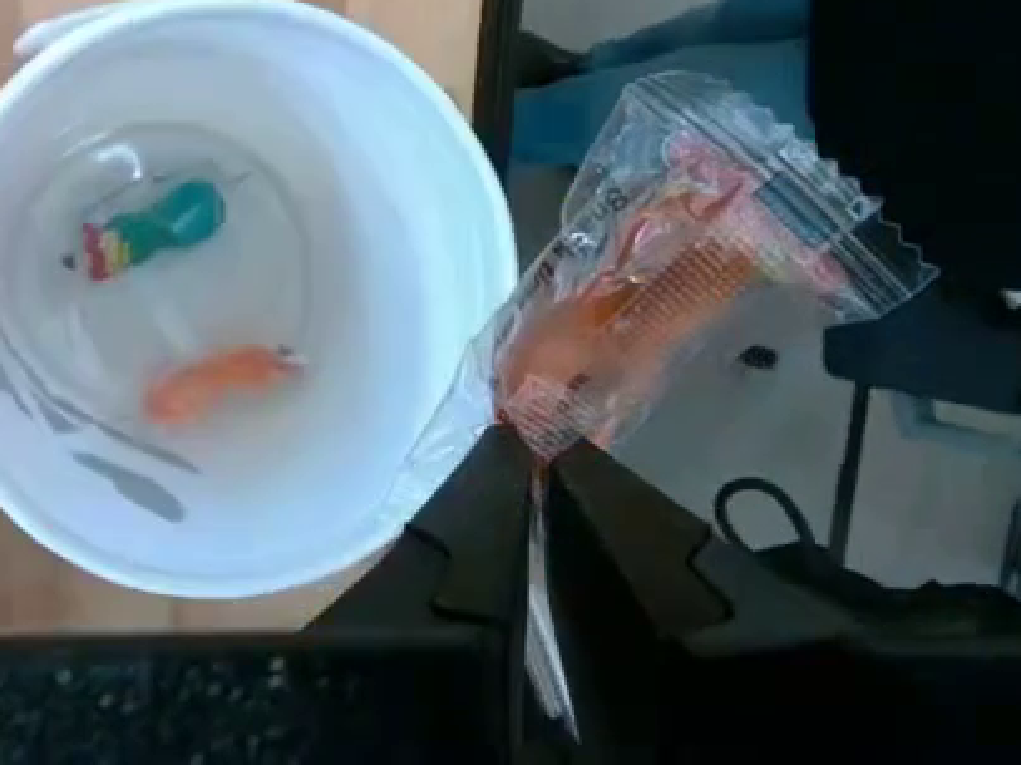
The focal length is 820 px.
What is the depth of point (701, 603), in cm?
6.2
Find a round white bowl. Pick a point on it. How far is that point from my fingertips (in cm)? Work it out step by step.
Where the fingertips would meet: at (536, 463), depth ≈ 11.0 cm
Round white bowl: at (3, 440), depth ≈ 18.2 cm
Ahead = object depth − fingertip depth = 18.2 − 11.0 = 7.2 cm
Right of the fingertips ≈ -11.3 cm
Down from the fingertips ≈ 0.8 cm
Straight-line distance = √(ahead² + right² + down²) = √(7.2² + (-11.3)² + 0.8²) = 13.4 cm
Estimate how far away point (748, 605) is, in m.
0.062
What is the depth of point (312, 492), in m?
0.245
